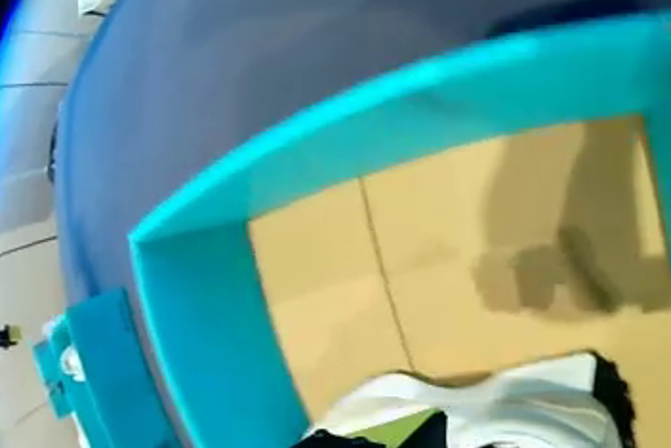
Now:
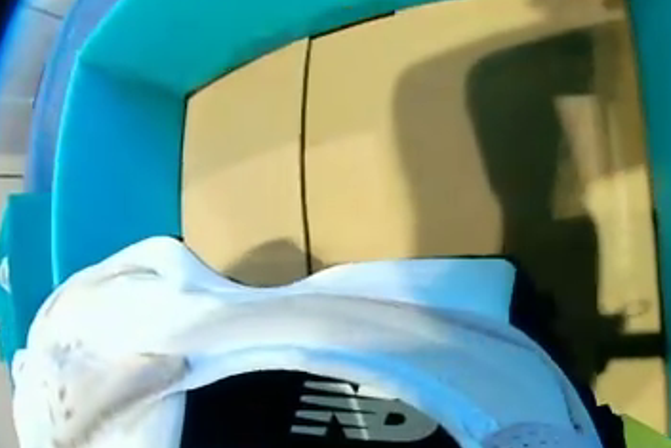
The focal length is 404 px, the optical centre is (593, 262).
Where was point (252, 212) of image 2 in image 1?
[351, 329]
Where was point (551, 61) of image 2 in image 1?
[587, 198]
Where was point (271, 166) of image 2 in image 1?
[359, 294]
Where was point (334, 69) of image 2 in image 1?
[395, 210]
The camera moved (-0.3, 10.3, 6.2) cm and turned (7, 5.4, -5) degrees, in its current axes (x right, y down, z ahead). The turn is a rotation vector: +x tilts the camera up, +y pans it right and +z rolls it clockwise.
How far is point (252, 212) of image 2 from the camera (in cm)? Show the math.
In image 1: (351, 329)
Lens distortion: too large to triangulate
Depth by eye ≈ 19.6 cm
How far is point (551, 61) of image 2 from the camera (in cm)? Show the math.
In image 1: (587, 198)
Lens distortion: too large to triangulate
Depth by eye ≈ 20.9 cm
